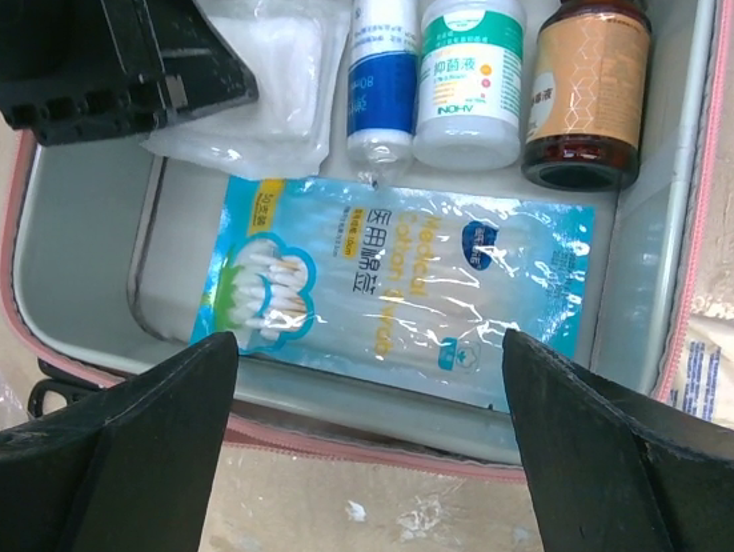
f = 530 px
Question: What is the distance between the camera and the medicine kit at (83, 315)? Measure in cm.
Answer: 24.0 centimetres

Question: What is the distance between the camera and the spot at pixel (637, 278)? Measure in cm.
Answer: 18.0 centimetres

Question: What is the distance between the camera and the spot at pixel (564, 308)? Measure in cm.
Answer: 22.4 centimetres

Question: What is the distance between the camera and the spot at pixel (498, 471)? Measure in cm.
Answer: 16.2 centimetres

Question: What is the distance between the camera and the spot at pixel (344, 39)? Measure in cm.
Answer: 26.8 centimetres

